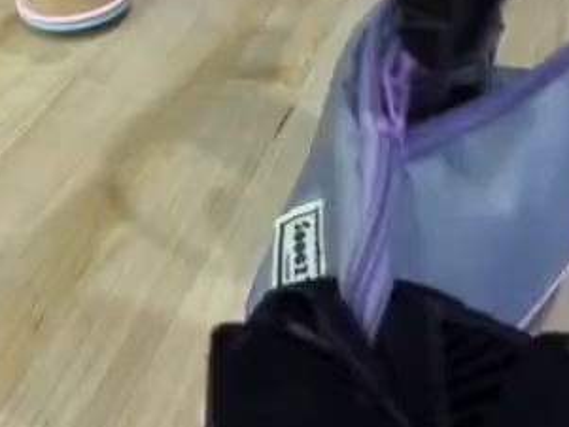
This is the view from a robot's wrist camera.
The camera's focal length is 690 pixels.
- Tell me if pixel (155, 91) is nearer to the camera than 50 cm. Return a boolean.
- True
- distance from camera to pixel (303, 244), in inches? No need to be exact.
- 9 in.
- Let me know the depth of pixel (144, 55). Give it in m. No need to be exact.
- 0.44 m.
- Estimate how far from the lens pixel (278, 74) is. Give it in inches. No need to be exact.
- 17 in.
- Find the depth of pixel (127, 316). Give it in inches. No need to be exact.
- 11 in.
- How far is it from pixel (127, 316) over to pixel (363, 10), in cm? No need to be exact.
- 28 cm.
